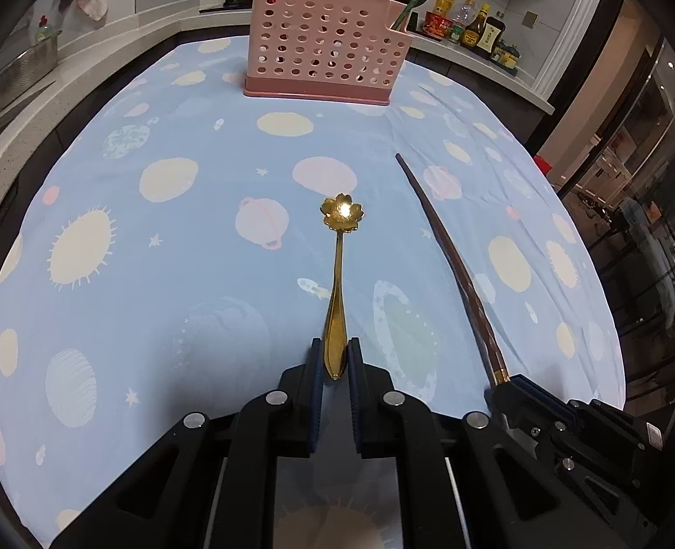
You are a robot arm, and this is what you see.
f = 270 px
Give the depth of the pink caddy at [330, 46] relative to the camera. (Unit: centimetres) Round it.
Roughly 21 centimetres.
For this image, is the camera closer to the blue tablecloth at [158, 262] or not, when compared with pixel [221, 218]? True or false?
True
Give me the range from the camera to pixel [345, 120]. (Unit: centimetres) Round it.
25 centimetres.
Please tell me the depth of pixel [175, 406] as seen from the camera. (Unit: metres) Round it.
I'd estimate 0.10 metres.
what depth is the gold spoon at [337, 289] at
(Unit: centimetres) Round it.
15 centimetres, roughly.
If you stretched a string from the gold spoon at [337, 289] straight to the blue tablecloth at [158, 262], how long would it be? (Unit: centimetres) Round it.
Roughly 11 centimetres in a straight line.
